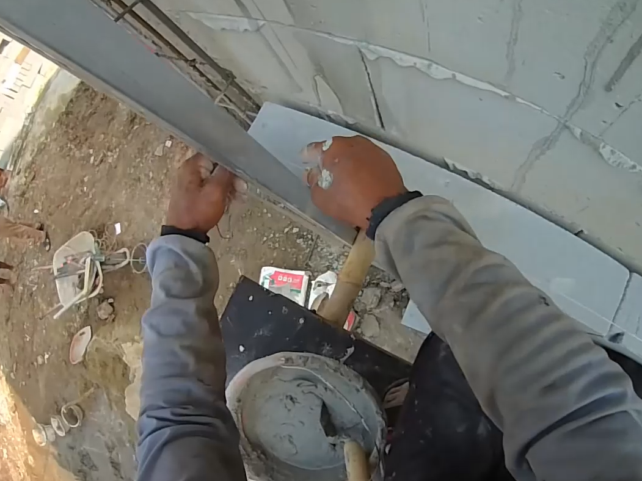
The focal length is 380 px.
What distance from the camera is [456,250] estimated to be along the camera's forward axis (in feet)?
0.830

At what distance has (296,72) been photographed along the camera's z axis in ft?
1.469

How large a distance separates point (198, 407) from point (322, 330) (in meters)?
0.473

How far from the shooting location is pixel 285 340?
0.790 m

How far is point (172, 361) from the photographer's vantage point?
32.8cm

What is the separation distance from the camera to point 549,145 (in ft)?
0.979

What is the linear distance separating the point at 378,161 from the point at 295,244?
2660 mm

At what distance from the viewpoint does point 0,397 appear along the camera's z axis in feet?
14.523

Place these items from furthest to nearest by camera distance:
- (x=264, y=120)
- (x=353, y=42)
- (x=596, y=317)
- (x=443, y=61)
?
1. (x=264, y=120)
2. (x=596, y=317)
3. (x=353, y=42)
4. (x=443, y=61)

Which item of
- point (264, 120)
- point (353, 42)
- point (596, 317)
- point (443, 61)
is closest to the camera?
point (443, 61)

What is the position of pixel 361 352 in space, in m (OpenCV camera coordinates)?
(0.083, 0.228, 0.744)

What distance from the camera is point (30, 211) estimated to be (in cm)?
442.8

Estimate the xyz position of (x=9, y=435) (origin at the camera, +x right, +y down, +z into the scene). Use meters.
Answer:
(-5.885, 3.518, 4.462)

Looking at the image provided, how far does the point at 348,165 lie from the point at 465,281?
13.4cm

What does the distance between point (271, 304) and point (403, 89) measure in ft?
1.881

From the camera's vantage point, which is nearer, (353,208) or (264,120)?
(353,208)

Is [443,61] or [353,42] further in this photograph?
[353,42]

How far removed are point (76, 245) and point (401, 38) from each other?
3918mm

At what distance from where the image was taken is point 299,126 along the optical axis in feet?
1.764

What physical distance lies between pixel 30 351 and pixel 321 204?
5958mm

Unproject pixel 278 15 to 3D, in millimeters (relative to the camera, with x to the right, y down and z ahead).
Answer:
(-43, -222, 322)

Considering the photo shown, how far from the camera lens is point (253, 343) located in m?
0.806
